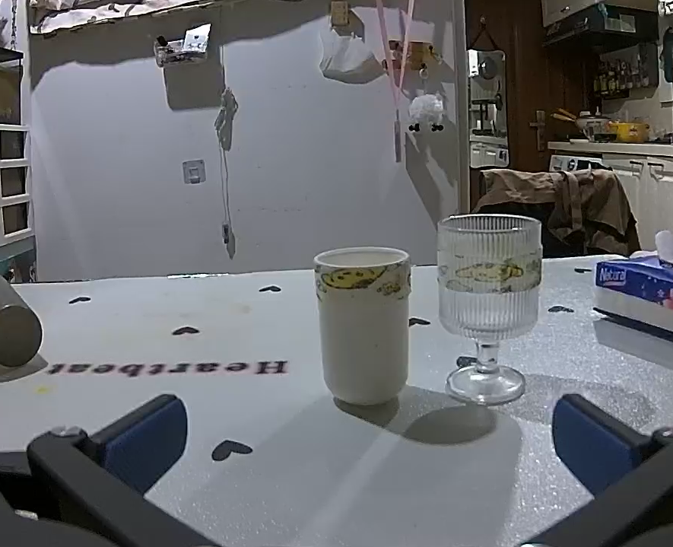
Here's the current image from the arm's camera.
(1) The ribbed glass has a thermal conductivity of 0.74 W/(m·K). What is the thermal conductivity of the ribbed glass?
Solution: The thermal conductivity of the ribbed glass is 0.74 W/(m·K).
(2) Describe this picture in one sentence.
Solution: A gripper with blue pads is reaching over a white table with dark hearts on it, where a white cup and a clear glass stand in front of a plain wall and a kitchen area.
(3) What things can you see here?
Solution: Cup, glass goblet, tissue pack, table, gripper, jacket, wall socket, kitchen counter
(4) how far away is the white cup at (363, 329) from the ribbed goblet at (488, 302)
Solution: 0.08 metres
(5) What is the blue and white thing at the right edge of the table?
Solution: It looks like a pack of tissues.
